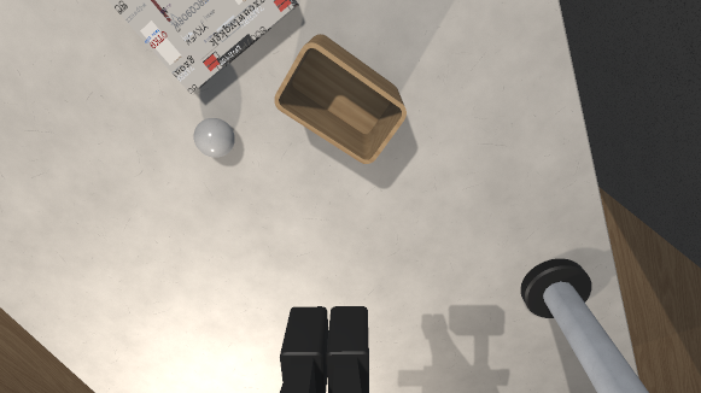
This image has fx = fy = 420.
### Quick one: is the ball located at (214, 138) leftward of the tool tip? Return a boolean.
true

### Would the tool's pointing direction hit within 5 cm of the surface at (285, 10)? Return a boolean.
false

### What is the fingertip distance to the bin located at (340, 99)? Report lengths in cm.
37.3 cm

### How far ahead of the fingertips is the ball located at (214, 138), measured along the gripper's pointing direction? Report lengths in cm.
33.7 cm

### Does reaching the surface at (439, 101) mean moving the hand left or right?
right

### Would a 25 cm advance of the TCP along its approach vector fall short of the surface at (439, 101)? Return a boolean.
true

